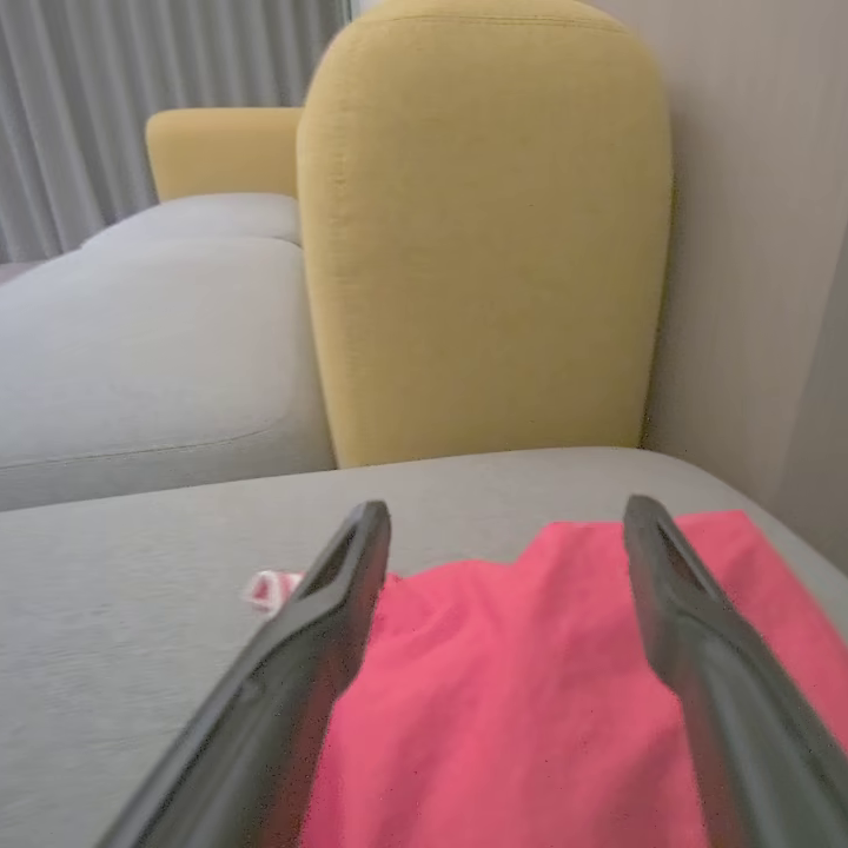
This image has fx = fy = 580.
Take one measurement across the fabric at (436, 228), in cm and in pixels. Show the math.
Actual size ~ 29.9 cm
Edge pixels: (304, 238), (669, 212)
Size in the image = sqrt((669 - 304)**2 + (238 - 212)**2) = 366 px
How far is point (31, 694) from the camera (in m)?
0.223
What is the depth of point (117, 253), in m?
1.133
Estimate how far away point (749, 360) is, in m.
0.455
